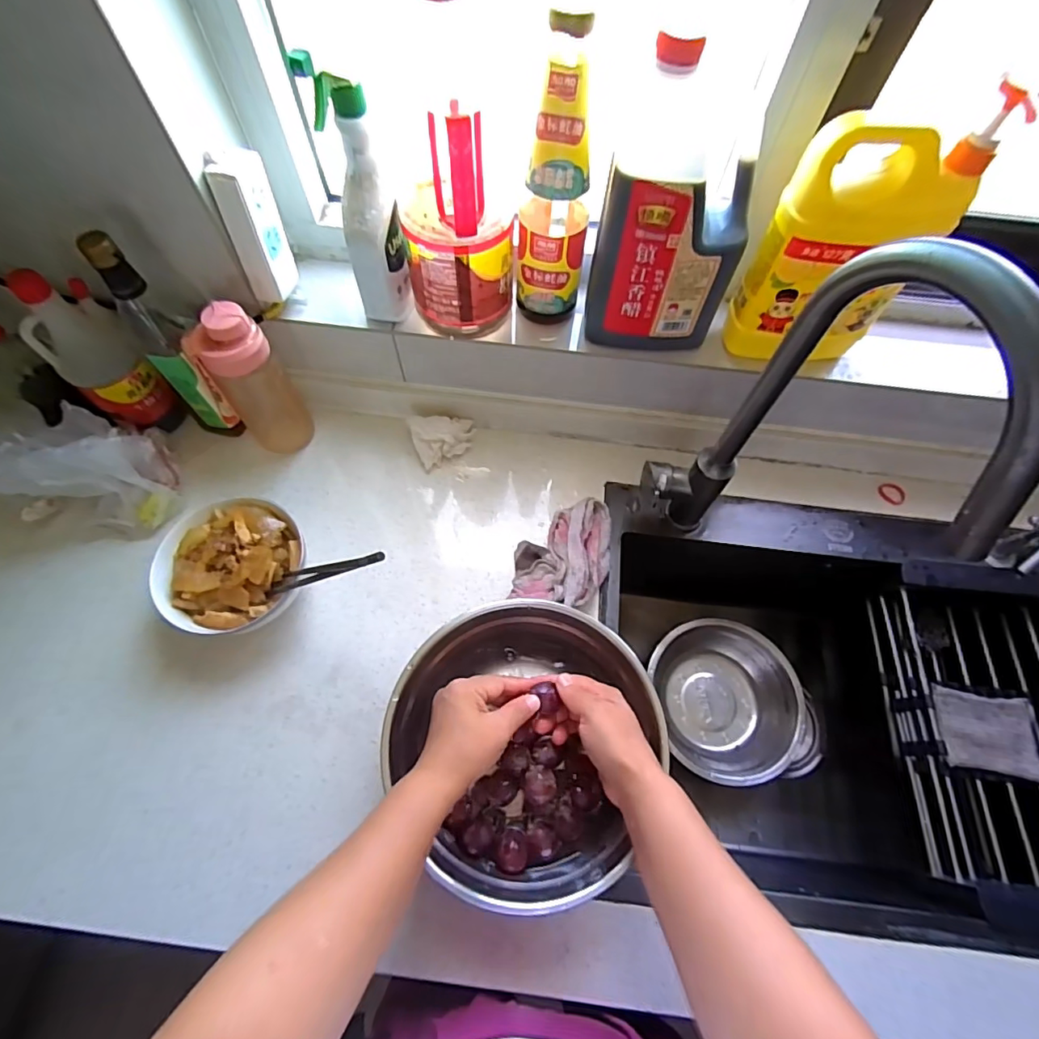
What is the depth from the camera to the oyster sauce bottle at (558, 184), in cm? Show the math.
Opposite edges: (574, 9), (543, 323)
Actual size across the line of sight: about 30.3 cm
Size in the image = sqrt((574 - 543)^2 + (323 - 9)^2) = 316 px
Focal length: about 510 px
Distance = focal length * actual size / size in the image = 510 * 30.3 / 316 = 48.9 cm
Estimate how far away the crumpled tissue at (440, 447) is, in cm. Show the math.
Opposite edges: (408, 428), (474, 428)
Actual size across the line of sight: about 8.6 cm
Size in the image = 474 - 408 = 66 px
Distance = focal length * actual size / size in the image = 510 * 8.6 / 66 = 66.5 cm
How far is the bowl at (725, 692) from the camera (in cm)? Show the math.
Opposite edges: (664, 716), (817, 716)
Actual size across the line of sight: about 21.6 cm
Size in the image = 817 - 664 = 153 px
Distance = focal length * actual size / size in the image = 510 * 21.6 / 153 = 72.0 cm
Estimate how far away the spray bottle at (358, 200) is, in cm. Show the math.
Opposite edges: (305, 50), (392, 324)
Actual size across the line of sight: about 27.4 cm
Size in the image = sqrt((392 - 305)^2 + (324 - 50)^2) = 287 px
Distance = focal length * actual size / size in the image = 510 * 27.4 / 287 = 48.7 cm
